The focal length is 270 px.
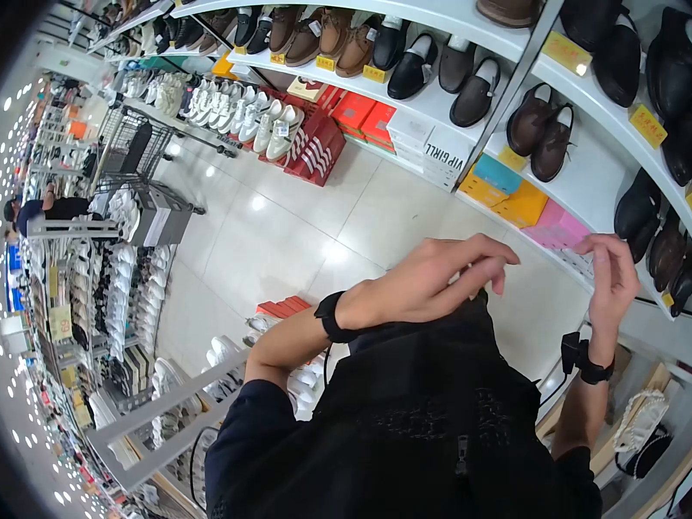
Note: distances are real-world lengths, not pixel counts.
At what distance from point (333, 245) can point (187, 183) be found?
1.462 m

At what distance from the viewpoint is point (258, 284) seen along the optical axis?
5.838 feet

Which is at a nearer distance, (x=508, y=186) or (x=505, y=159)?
(x=505, y=159)

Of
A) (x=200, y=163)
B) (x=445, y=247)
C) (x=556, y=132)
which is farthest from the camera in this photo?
(x=200, y=163)

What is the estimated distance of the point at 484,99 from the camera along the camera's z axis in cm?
55.5

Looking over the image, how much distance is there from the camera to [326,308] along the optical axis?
12.15 inches

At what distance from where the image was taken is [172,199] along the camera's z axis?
172.6cm

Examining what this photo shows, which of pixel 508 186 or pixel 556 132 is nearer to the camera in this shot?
pixel 556 132

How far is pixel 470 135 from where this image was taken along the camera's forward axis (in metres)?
0.636

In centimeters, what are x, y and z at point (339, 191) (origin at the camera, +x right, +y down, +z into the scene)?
(-4.1, -40.1, 155.4)

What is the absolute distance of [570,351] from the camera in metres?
0.272

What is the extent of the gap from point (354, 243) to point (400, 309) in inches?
49.85

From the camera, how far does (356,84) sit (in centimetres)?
69.8

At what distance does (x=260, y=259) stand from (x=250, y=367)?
1467mm

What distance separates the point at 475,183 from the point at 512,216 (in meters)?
0.330

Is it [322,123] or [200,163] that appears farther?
[200,163]

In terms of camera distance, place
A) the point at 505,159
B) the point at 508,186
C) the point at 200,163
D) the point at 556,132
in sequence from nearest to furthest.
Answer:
the point at 556,132 → the point at 505,159 → the point at 508,186 → the point at 200,163

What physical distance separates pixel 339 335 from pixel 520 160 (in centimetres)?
67.4

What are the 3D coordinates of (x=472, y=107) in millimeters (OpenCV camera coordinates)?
(330, -413, 572)

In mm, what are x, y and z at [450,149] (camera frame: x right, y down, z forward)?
(395, -424, 903)

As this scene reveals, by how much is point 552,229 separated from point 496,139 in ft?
1.933

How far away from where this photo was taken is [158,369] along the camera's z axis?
80.2 centimetres

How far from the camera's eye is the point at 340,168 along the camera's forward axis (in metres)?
1.553
